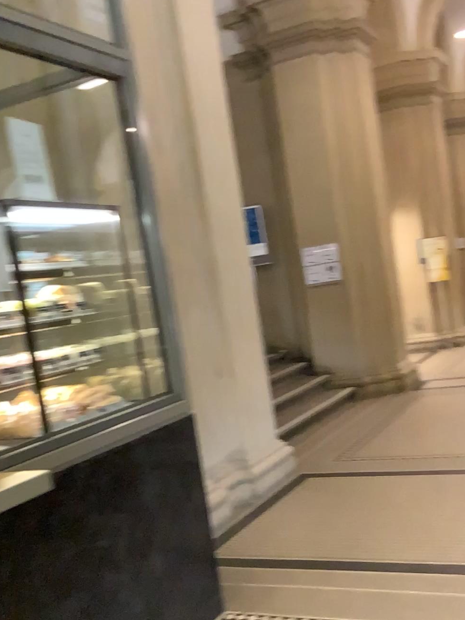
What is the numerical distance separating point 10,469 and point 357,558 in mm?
2031

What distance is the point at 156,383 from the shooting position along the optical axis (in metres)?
3.71

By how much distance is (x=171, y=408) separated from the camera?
3.30 metres

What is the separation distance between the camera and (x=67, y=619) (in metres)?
2.56

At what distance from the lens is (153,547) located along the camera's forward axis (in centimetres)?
306

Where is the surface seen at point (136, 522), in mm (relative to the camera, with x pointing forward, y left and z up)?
(2963, 380, -835)

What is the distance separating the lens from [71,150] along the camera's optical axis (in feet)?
13.8

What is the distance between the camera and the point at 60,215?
2998 mm

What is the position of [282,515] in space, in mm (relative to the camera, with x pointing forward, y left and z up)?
(4604, -304, -1258)

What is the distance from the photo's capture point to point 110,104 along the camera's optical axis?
4290 mm

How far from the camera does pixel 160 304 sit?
345 centimetres

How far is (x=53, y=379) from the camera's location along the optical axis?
3.25 metres

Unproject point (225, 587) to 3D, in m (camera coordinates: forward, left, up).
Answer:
(3.65, 0.04, -1.35)
